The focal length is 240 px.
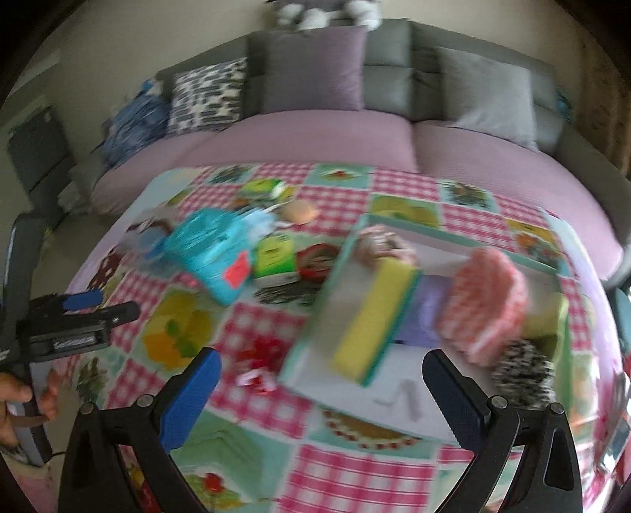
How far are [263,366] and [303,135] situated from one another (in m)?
0.617

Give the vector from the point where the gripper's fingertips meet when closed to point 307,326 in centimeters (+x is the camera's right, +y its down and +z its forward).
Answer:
(-1.2, 0.7, 8.8)

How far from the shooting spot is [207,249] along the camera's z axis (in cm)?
21.2

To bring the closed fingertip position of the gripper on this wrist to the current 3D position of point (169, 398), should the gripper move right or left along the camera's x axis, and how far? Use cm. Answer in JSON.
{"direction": "left", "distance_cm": 5.5}

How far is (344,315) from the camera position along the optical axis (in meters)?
0.249

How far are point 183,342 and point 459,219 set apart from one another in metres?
0.422

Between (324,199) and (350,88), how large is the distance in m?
0.633

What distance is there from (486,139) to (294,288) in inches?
30.78

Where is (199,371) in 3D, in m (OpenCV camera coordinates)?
(-0.050, 0.039, 0.087)

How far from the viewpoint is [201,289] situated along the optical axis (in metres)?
0.293

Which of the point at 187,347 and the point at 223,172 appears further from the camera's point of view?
the point at 223,172

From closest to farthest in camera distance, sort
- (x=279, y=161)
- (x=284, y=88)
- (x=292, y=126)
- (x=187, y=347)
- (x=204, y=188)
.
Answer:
(x=187, y=347), (x=204, y=188), (x=279, y=161), (x=292, y=126), (x=284, y=88)

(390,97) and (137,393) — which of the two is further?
(390,97)

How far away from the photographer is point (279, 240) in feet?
0.978

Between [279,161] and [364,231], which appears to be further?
[279,161]

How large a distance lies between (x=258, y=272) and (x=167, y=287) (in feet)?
0.507

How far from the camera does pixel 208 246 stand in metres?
0.213

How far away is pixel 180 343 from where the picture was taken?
0.245 meters

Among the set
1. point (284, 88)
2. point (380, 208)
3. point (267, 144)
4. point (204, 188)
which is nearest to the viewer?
point (380, 208)

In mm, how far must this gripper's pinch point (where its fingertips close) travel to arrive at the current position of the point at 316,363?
102

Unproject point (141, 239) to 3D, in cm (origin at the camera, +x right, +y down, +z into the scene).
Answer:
(-26.5, -5.8, 28.7)

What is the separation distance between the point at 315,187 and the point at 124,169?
1013 mm

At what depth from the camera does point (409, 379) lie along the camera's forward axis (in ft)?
0.653

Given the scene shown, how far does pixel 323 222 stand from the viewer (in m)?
0.346

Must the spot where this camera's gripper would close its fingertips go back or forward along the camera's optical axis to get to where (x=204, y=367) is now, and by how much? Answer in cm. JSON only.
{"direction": "back", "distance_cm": 3.8}

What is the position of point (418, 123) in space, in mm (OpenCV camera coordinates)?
(388, -612, 757)

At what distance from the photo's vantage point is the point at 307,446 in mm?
174
